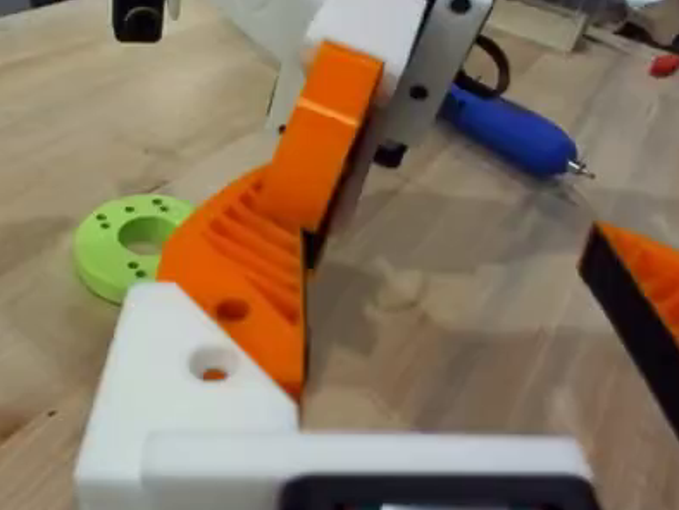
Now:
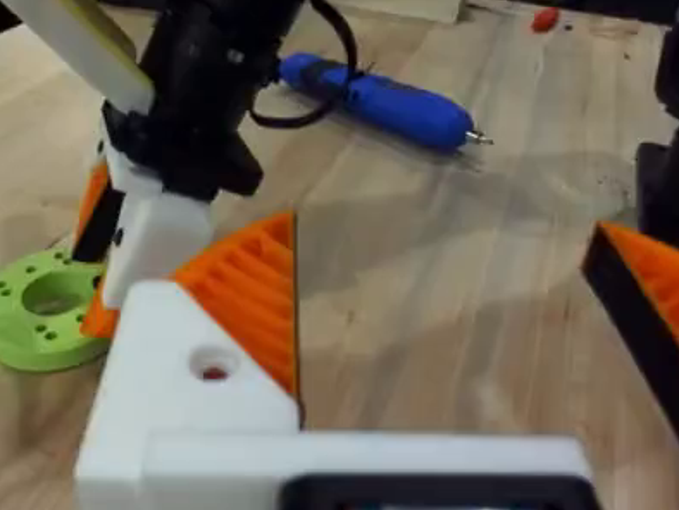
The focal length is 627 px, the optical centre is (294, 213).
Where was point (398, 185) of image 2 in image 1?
[490, 199]
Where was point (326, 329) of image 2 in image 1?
[397, 325]
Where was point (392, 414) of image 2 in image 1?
[452, 418]
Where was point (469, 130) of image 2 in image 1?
[572, 159]
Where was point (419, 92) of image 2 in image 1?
[527, 112]
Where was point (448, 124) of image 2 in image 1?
[552, 150]
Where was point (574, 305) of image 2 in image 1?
hidden
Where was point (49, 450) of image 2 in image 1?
hidden
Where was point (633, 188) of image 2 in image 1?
out of view
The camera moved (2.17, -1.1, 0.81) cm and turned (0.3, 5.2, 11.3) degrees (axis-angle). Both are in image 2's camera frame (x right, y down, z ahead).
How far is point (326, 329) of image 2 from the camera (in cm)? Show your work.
Match in image 1: (397, 325)
Lens distortion: small
With the camera's turn undone = (397, 325) rotated by (-0.3, -5.2, -11.3) degrees = (360, 310)
Disparity in x = 360 - 326 = 34 px
Pixels from centre = 360 - 294 = 66 px
Depth = (focal length * move right - pixels from centre * move ahead) / disparity = (627 * 2.17 - 66 * 0.81) / 34 = (1360.59 - 53.46) / 34 = 1307.13 / 34 = 38.4 cm
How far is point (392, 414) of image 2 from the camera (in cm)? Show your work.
Match in image 1: (452, 418)
Lens distortion: small
With the camera's turn undone = (452, 418) rotated by (-0.3, -5.2, -11.3) degrees = (430, 388)
Disparity in x = 430 - 392 = 38 px
Pixels from centre = 430 - 294 = 136 px
Depth = (focal length * move right - pixels from centre * move ahead) / disparity = (627 * 2.17 - 136 * 0.81) / 38 = (1360.59 - 110.16) / 38 = 1250.43 / 38 = 32.9 cm
